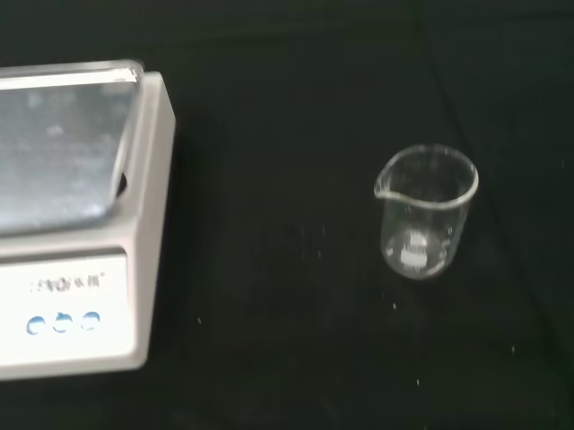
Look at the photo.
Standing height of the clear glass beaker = 7.3 cm
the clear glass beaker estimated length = 8.8 cm
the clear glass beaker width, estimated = 5.7 cm
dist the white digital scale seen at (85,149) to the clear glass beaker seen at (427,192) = 22.7 cm
